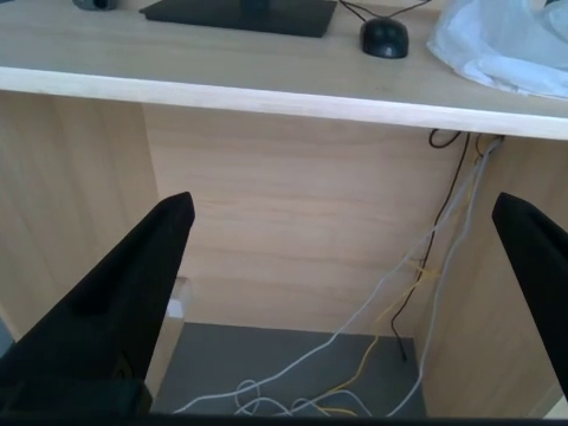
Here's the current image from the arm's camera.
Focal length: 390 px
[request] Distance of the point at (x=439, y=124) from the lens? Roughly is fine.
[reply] 32 cm
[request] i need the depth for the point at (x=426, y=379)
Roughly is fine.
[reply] 99 cm
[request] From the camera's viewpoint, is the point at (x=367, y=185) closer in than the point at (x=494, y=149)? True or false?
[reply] false
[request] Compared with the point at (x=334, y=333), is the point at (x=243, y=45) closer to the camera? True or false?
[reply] true
